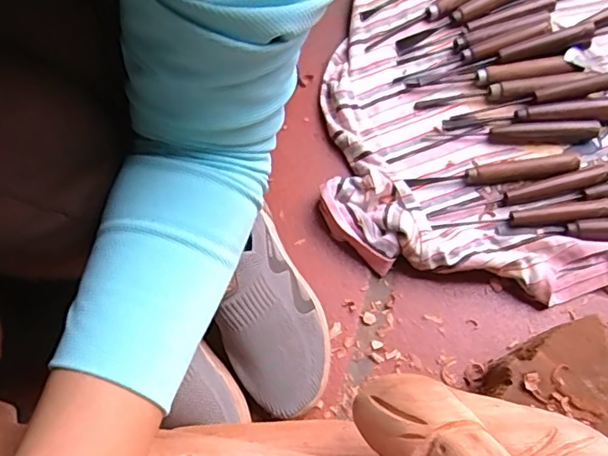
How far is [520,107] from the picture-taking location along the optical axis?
1.990 ft

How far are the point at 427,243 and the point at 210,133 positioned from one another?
318mm

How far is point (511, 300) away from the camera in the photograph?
0.53 metres

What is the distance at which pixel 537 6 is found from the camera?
67.6 cm

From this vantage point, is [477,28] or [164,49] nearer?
[164,49]

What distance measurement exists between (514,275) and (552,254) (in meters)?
0.06

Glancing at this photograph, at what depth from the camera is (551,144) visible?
23.56 inches

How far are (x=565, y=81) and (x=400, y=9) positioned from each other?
8.07 inches

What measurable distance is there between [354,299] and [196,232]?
0.999 ft

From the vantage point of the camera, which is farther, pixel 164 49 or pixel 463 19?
pixel 463 19

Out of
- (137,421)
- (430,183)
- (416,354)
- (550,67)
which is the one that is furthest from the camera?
(550,67)

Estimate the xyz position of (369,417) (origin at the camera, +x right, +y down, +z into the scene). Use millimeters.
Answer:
(36, 104, 290)

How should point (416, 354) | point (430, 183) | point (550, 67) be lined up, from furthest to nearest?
point (550, 67) > point (430, 183) > point (416, 354)

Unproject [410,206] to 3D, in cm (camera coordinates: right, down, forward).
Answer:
(10.6, -2.0, 54.4)

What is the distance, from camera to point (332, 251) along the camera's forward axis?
548mm

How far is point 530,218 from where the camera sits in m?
0.55

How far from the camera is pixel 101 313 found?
21.9cm

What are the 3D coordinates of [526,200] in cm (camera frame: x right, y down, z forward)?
(23.7, -2.8, 57.9)

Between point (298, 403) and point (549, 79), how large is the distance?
0.46 m

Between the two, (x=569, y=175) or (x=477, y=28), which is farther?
(x=477, y=28)

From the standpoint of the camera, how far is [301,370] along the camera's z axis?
0.46 m

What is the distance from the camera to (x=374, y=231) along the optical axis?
52.6 centimetres

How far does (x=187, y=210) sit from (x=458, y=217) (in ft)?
1.25
